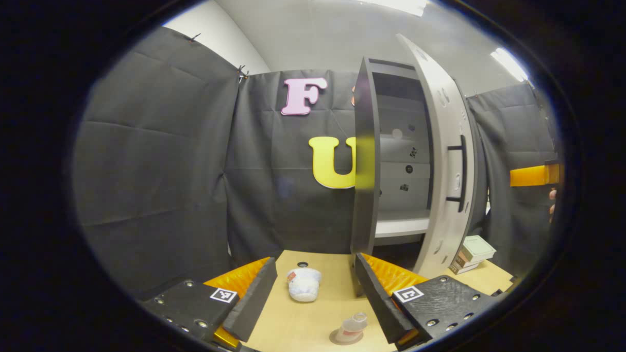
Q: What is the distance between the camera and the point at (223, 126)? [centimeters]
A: 87.1 centimeters
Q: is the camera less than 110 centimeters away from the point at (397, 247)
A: yep
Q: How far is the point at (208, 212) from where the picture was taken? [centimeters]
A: 72.6 centimeters
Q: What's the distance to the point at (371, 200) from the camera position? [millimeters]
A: 443 millimeters
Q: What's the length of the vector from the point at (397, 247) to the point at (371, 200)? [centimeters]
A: 43.7 centimeters
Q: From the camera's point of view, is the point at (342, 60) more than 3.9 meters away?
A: nope
